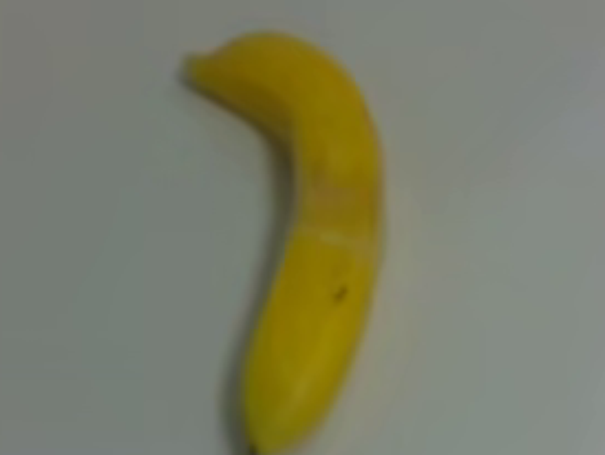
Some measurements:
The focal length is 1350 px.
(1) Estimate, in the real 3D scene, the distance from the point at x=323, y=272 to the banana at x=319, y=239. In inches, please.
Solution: 0.5
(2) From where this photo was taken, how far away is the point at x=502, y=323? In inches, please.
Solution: 17.8
